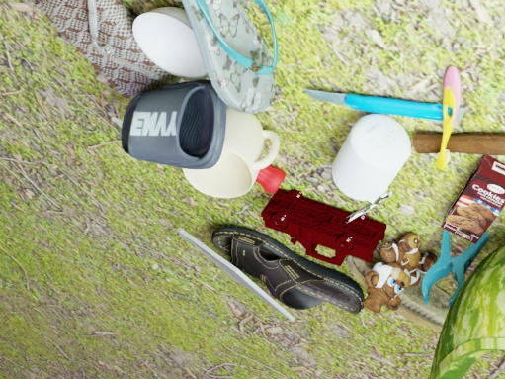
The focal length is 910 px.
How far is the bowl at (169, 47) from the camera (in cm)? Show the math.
Edges: (160, 7), (186, 78)
Actual size across the line of sight ≈ 9.2 cm
Size in pixels = √((186 - 160)² + (78 - 7)²) = 76 px
Distance = focal length × actual size / size in pixels = 910 × 9.2 / 76 = 110.2 cm
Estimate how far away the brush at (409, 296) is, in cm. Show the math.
Edges: (348, 269), (446, 306)
Actual size across the line of sight ≈ 15.5 cm
Size in pixels = √((446 - 348)² + (306 - 269)²) = 105 px
Distance = focal length × actual size / size in pixels = 910 × 15.5 / 105 = 134.3 cm
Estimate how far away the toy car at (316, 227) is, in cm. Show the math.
Edges: (263, 208), (375, 250)
Actual size across the line of sight ≈ 16.9 cm
Size in pixels = √((375 - 263)² + (250 - 208)²) = 120 px
Distance = focal length × actual size / size in pixels = 910 × 16.9 / 120 = 128.2 cm
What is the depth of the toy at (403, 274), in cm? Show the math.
Edges: (418, 235), (366, 307)
Actual size across the line of sight ≈ 12.5 cm
Size in pixels = √((418 - 366)² + (307 - 235)²) = 89 px
Distance = focal length × actual size / size in pixels = 910 × 12.5 / 89 = 127.8 cm
